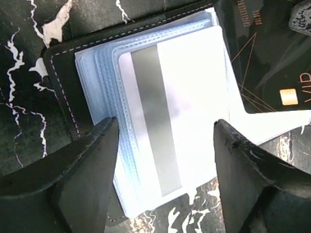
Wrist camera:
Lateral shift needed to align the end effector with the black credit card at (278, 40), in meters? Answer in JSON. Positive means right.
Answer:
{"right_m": 0.058}
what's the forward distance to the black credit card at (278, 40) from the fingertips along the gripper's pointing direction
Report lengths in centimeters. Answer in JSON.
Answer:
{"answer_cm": 4.2}
